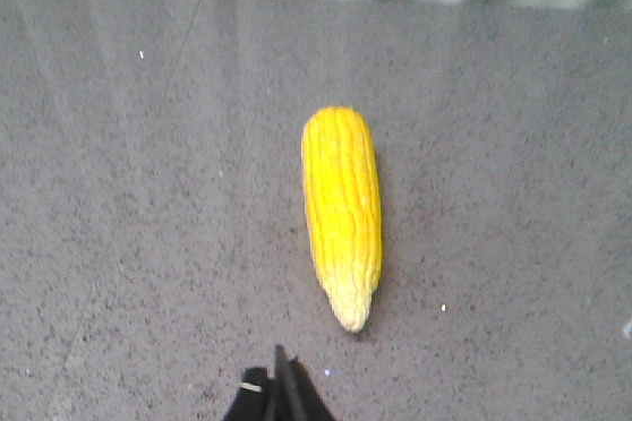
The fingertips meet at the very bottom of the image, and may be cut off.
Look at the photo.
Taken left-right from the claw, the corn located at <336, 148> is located 4.2 cm to the right.
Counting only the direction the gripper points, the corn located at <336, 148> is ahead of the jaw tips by 27.7 cm.
